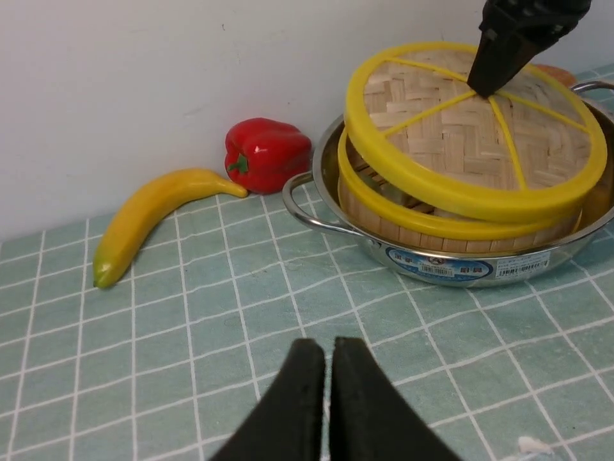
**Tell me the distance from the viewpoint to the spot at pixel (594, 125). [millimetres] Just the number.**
489

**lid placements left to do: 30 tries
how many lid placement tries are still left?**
there are 30 tries left.

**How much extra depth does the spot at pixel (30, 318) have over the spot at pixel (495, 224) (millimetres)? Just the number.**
107

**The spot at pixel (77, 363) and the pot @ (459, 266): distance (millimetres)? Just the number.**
329

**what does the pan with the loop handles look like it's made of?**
shiny metal

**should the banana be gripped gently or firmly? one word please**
gently

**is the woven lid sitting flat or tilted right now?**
tilted to one side

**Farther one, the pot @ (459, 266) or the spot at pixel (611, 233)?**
spot at pixel (611, 233)

